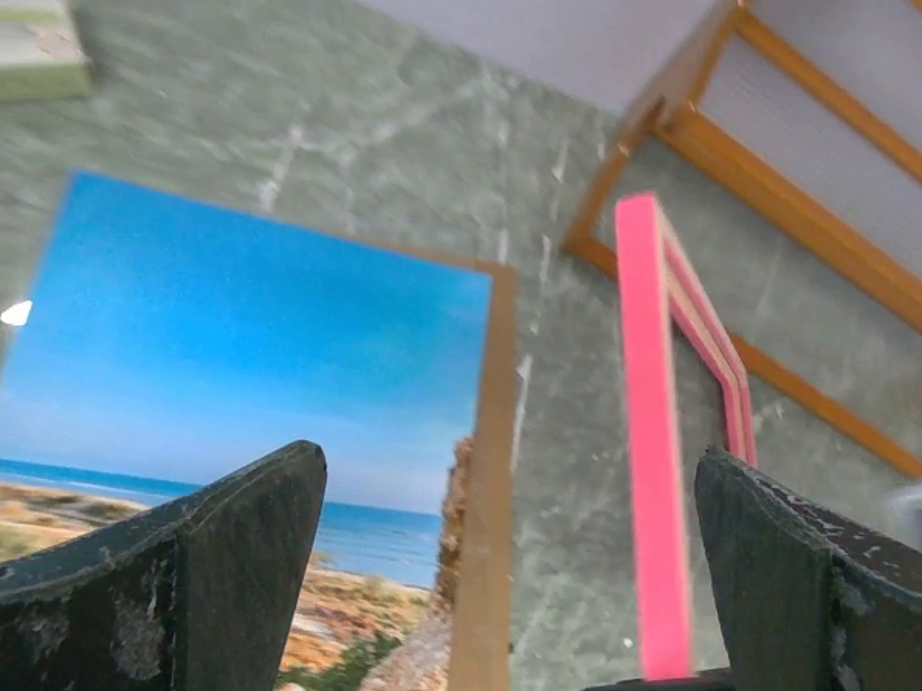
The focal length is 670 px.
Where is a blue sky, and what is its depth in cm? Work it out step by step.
Location: (233, 333)
Edges: (31, 313), (471, 426)
Span in pixels = sqrt((471 - 31)^2 + (426 - 313)^2) = 454 px
Physical span: about 29.4 cm
Depth = focal length * physical span / span in pixels = 670 * 29.4 / 454 = 43.4 cm
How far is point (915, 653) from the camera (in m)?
0.064
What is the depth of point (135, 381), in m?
0.427
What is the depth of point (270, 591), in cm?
11.9
